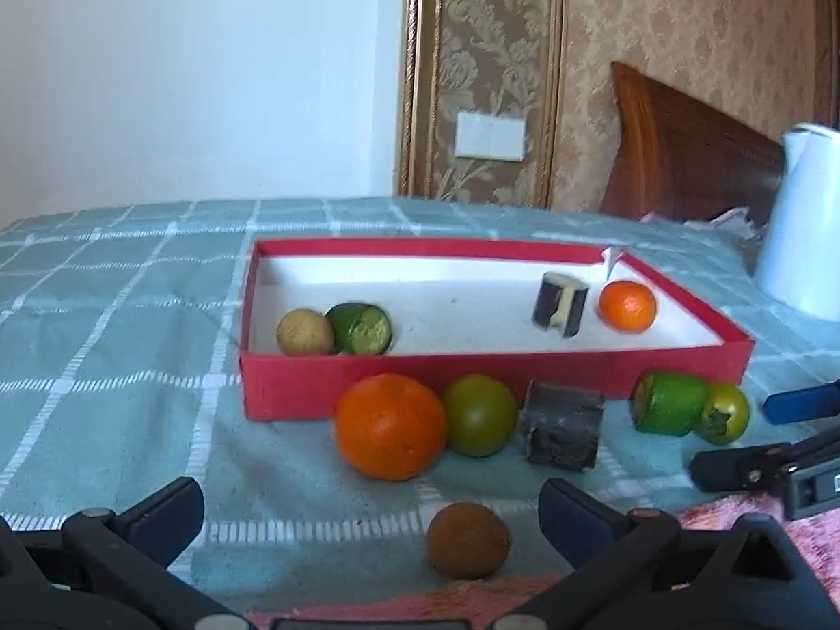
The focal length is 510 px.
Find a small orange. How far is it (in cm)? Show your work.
Position in the image: (391, 420)
Edges: (334, 413), (445, 441)
Size in the image = √((445 − 334)² + (441 − 413)²) = 114 px
Actual size ≈ 4.3 cm
Distance = focal length × actual size ÷ size in the image = 510 × 4.3 ÷ 114 = 19.2 cm
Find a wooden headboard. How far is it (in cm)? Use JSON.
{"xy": [687, 161], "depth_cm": 116.2}
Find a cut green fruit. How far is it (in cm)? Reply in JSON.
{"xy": [668, 402], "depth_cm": 21.7}
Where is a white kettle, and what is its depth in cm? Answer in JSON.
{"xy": [801, 272], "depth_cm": 44.1}
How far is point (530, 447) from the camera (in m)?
0.201
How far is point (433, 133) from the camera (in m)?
0.883
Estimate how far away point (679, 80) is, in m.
1.166
